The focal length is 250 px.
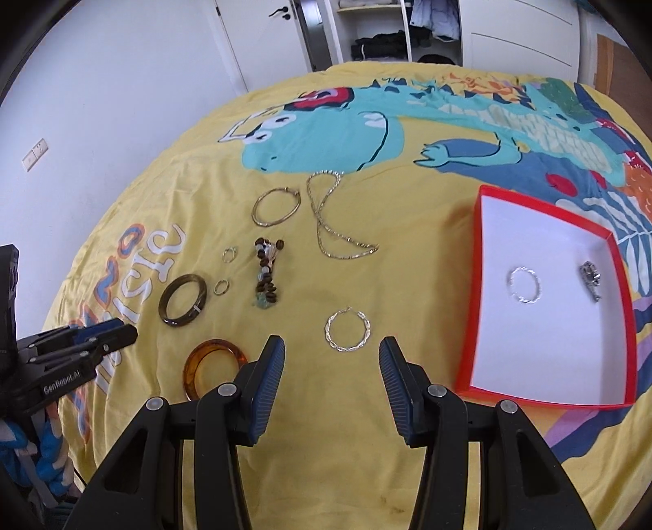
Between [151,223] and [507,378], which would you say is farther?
[151,223]

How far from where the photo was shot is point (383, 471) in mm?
142

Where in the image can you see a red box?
(629, 326)

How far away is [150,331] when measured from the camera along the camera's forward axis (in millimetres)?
248

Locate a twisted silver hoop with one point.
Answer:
(348,329)

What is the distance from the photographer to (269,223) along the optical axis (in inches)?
12.17

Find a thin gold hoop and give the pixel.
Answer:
(277, 206)

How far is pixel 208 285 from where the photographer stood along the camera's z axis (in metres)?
0.28

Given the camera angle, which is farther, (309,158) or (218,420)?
(309,158)

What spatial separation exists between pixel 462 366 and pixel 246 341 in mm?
192

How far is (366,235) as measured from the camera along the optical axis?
26.3 centimetres

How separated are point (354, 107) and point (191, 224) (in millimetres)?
433

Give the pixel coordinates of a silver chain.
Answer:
(334, 241)

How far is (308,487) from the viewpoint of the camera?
0.14m

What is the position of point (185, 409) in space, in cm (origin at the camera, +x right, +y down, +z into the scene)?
(-4.7, 4.2, 6.3)

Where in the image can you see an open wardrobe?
(387, 36)

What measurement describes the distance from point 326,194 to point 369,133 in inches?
7.20

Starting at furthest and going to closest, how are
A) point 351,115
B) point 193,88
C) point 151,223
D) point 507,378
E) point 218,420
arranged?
point 193,88 → point 351,115 → point 151,223 → point 507,378 → point 218,420

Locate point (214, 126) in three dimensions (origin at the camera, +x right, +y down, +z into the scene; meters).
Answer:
(-0.380, -0.491, 0.644)

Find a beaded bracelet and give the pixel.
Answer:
(267, 277)

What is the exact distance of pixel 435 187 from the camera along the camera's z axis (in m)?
0.28

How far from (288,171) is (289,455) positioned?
1.204 feet

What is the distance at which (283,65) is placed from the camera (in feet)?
4.28
